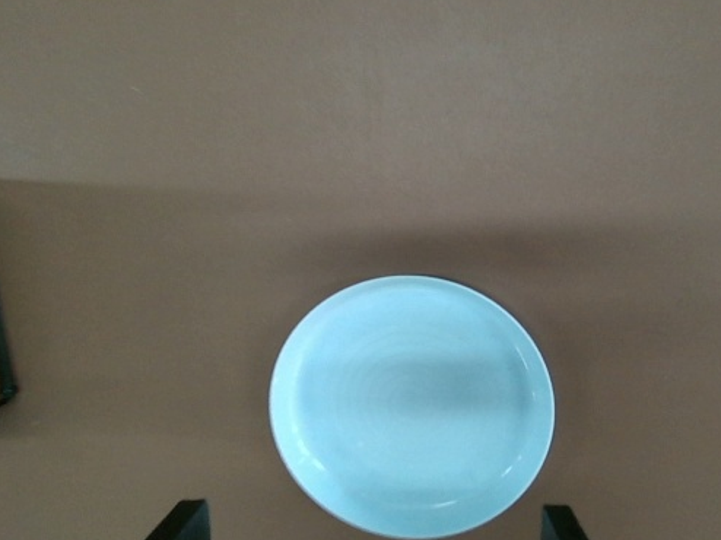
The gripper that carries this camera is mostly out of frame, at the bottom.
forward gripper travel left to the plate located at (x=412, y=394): 217 millimetres
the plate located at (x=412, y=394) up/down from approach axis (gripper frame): 20 millimetres down
